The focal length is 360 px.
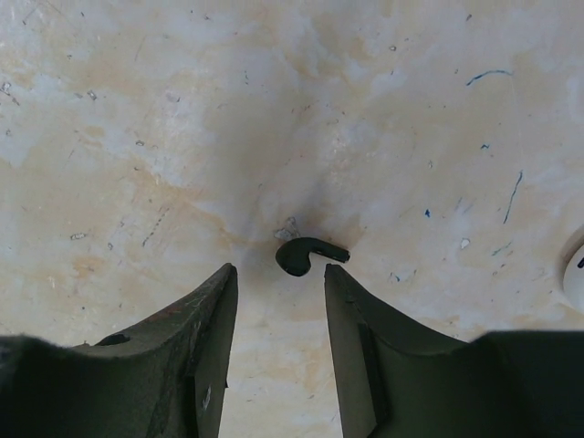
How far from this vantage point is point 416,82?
13.4 cm

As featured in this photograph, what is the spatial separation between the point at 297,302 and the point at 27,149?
0.13 metres

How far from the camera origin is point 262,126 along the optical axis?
0.14 meters

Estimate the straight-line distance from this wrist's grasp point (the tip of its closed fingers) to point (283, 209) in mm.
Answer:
25

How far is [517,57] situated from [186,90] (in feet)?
0.41

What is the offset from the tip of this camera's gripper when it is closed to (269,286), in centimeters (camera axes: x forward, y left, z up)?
(1.6, 0.7, -0.9)

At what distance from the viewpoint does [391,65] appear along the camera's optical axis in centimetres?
13.1

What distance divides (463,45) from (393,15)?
0.03 meters

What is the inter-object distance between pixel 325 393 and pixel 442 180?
13.0 cm

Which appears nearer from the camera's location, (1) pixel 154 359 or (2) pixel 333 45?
(1) pixel 154 359

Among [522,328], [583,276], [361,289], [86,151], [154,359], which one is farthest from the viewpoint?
[522,328]

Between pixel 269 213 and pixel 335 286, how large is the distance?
1.86 inches

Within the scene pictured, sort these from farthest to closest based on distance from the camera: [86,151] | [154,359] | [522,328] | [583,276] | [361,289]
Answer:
1. [522,328]
2. [583,276]
3. [86,151]
4. [361,289]
5. [154,359]

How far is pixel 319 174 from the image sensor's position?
14.6 centimetres

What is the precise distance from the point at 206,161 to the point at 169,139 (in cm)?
1.6

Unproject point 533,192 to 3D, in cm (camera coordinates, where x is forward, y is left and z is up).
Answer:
(15.7, -10.7, 1.3)

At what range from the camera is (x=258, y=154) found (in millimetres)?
140

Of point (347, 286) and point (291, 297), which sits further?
point (291, 297)

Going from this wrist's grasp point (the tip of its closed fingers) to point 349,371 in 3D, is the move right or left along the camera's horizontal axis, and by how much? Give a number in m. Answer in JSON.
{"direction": "right", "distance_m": 0.018}

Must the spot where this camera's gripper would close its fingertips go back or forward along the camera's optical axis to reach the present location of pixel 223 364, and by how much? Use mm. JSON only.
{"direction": "back", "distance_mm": 37}

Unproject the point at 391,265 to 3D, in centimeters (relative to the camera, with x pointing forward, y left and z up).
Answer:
(16.6, -4.6, -2.0)

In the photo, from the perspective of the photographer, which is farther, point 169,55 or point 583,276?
point 583,276

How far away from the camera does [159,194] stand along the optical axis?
0.14 metres

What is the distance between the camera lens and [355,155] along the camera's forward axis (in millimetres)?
144

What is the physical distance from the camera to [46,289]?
0.16 m

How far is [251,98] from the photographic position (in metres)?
0.13

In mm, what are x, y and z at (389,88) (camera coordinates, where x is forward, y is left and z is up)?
(134, -37, 50)
